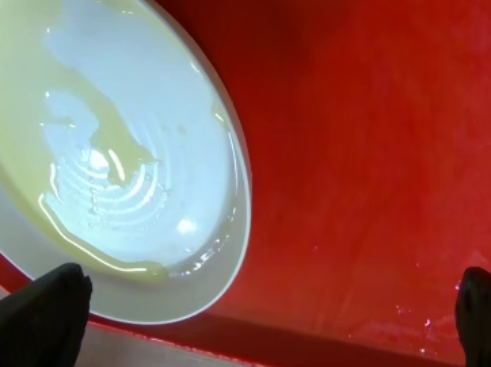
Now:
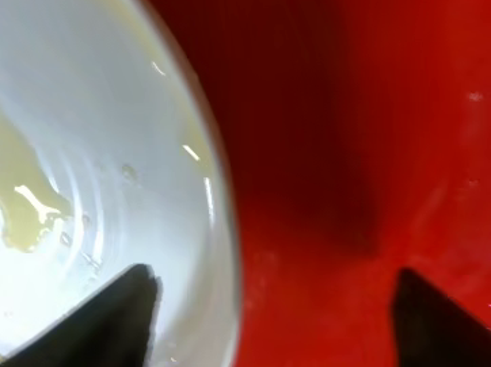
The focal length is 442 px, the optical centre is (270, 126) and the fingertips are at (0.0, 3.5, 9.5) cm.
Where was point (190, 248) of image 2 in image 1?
[222, 179]
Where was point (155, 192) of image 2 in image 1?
[198, 143]
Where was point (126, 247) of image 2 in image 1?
[185, 179]
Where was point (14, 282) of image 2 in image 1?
[116, 208]
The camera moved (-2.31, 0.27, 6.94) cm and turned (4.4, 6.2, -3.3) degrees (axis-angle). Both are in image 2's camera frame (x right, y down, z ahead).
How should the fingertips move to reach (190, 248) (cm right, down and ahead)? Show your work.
In image 1: (222, 179)
Lens distortion: small
Without the rotation = (222, 179) rotated by (-4.4, -6.2, 3.3) degrees = (168, 211)
Parallax in y = 211 - 248 = -37 px
Pixels from centre = 211 - 126 = 85 px
Depth = (focal length * move down - pixels from centre * move ahead) / parallax = (442 * 0.27 - 85 * 6.94) / (-37) = (119.34 - 589.9) / (-37) = -470.56 / (-37) = 12.7 cm
Right of the camera = (x - centre x) * depth / focal length = (190 - 270) * 12.7 / 442 = -2.3 cm
Down from the camera = (y - centre y) * depth / focal length = (248 - 126) * 12.7 / 442 = 3.5 cm
Offset = (right, down, depth) - fingertips = (-2.3, 3.5, 12.7) - (0.0, 3.5, 9.5) = (-2.3, 0.0, 3.2) cm
Between the fingers? no
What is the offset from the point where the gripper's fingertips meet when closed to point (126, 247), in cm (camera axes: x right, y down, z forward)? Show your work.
In image 1: (185, 179)
Lens distortion: small
Without the rotation = (185, 179) rotated by (-4.4, -6.2, 3.3) degrees = (129, 209)
Parallax in y = 209 - 247 = -38 px
Pixels from centre = 209 - 126 = 83 px
Depth = (focal length * move down - pixels from centre * move ahead) / parallax = (442 * 0.27 - 83 * 6.94) / (-38) = (119.34 - 576.02) / (-38) = -456.68 / (-38) = 12.0 cm
Right of the camera = (x - centre x) * depth / focal length = (126 - 270) * 12.0 / 442 = -3.9 cm
Down from the camera = (y - centre y) * depth / focal length = (247 - 126) * 12.0 / 442 = 3.3 cm
Offset = (right, down, depth) - fingertips = (-3.9, 3.3, 12.0) - (0.0, 3.5, 9.5) = (-3.9, -0.2, 2.5) cm
Between the fingers? no
